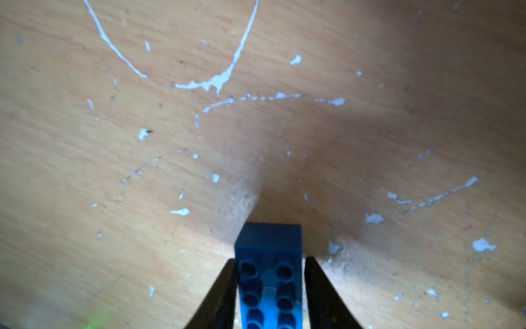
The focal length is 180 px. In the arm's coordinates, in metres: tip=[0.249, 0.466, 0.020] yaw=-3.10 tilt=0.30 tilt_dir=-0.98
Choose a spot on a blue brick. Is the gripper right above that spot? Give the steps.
Blue brick: pixel (267, 246)
Spot straight below the gripper: (267, 268)
Offset right in the image: about 0.002 m
Offset up in the image: about 0.017 m
Image right, in the arm's axes = (cos(yaw), sin(yaw)) = (cos(-3.10), sin(-3.10)) = (-0.999, -0.042)
Image up, in the arm's axes = (-sin(yaw), cos(yaw)) = (0.042, -0.999)
Move = offset right * image right + offset up * image up = 0.002 * (-0.999, -0.042) + 0.017 * (0.042, -0.999) = (-0.001, -0.017) m
New position = tip + move = (0.249, 0.466) + (-0.001, -0.017) = (0.248, 0.449) m
Length of the move = sqrt((-0.001)^2 + (-0.017)^2) = 0.017 m
Lined up (within 0.02 m)? 0.017 < 0.02, so yes
